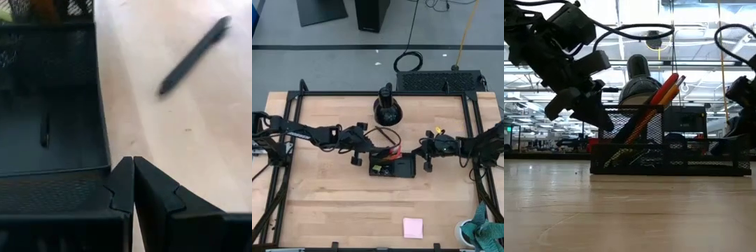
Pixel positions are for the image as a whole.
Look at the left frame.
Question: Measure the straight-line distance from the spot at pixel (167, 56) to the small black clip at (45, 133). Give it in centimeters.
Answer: About 13.3 cm apart.

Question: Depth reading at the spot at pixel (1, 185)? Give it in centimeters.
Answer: Roughly 9.0 cm.

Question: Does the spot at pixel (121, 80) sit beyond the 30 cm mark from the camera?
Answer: No

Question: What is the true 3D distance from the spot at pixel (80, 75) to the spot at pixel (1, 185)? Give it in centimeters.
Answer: Straight line: 10.7 cm.

